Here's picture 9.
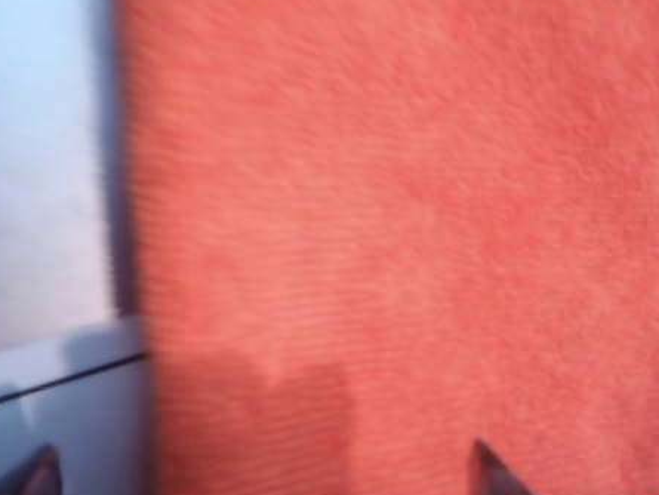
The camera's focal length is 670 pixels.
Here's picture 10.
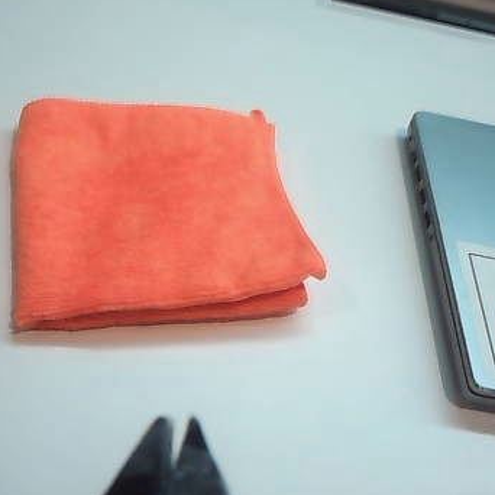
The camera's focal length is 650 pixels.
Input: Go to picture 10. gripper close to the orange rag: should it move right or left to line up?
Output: left
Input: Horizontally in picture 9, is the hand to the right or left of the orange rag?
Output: left
